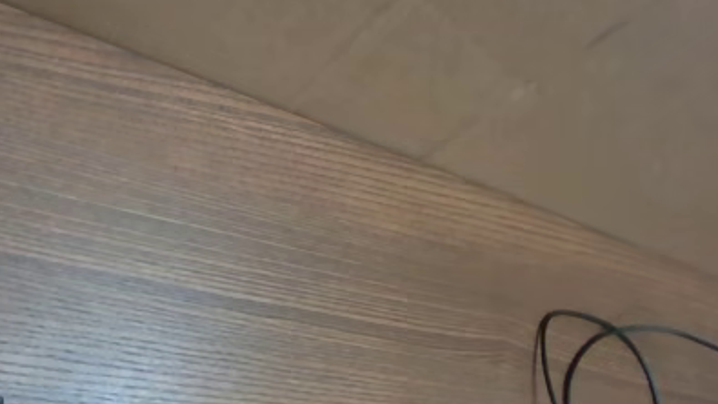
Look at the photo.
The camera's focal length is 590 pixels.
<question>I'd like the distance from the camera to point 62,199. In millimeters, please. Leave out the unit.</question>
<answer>341</answer>
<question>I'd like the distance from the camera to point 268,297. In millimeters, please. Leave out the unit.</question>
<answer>405</answer>
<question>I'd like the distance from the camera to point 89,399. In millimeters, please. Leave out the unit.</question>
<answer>309</answer>
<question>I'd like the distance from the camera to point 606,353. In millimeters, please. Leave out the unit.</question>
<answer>625</answer>
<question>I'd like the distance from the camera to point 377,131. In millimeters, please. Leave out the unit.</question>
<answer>515</answer>
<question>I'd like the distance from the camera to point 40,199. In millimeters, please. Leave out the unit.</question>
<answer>333</answer>
